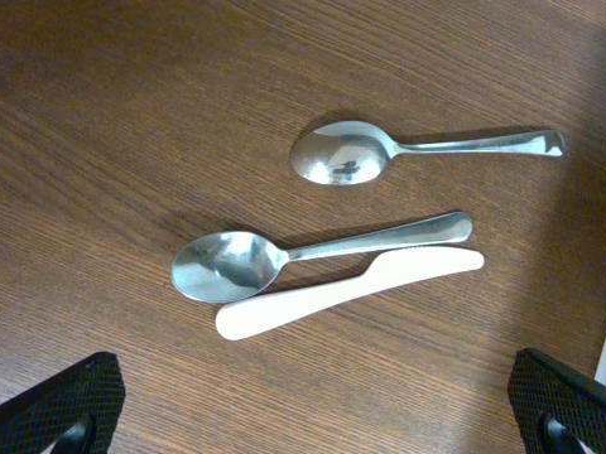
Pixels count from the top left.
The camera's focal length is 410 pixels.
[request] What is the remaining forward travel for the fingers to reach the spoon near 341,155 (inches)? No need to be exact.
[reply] Around 7 in
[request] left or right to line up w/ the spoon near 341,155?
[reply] Right
